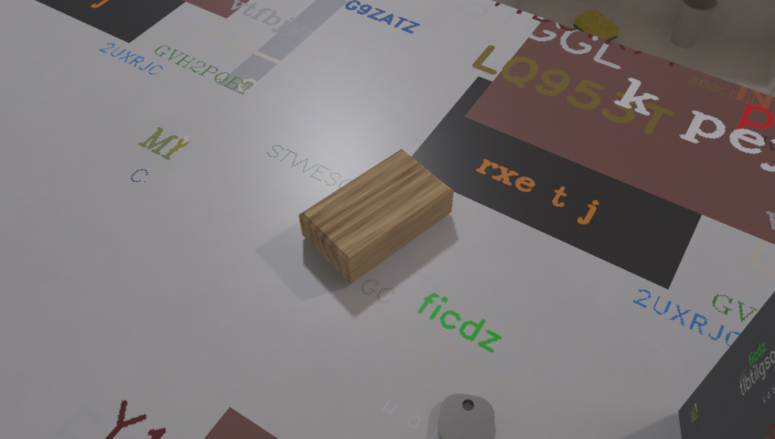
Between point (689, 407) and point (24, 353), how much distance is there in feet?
0.751

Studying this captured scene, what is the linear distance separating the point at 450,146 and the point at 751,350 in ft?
0.522

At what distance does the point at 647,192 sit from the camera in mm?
289

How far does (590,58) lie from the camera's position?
13.54 inches

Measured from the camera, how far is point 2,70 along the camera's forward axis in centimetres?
34.4

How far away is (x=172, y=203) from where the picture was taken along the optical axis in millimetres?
289

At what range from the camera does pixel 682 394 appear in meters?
0.234

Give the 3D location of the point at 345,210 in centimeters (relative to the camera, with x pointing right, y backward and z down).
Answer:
(-1.6, -26.4, -0.3)

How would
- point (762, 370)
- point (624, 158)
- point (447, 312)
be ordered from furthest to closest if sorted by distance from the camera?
point (624, 158) > point (447, 312) > point (762, 370)

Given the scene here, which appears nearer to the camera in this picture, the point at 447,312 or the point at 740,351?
the point at 740,351

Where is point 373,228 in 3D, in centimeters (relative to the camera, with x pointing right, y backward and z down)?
(-0.5, -25.9, 0.3)

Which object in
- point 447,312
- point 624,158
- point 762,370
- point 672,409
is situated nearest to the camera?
point 762,370

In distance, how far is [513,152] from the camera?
0.305 metres

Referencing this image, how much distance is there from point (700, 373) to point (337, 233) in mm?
138

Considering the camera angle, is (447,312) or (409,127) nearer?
(447,312)

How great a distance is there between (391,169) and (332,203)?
2.9cm

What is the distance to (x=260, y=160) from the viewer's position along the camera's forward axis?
303mm

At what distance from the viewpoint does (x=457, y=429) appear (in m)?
0.224

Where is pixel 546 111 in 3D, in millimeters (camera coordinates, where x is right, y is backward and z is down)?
(75, -321, -51)

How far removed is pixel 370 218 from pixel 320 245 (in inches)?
0.88

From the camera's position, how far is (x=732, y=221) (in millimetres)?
279

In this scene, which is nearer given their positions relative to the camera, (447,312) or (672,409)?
(672,409)
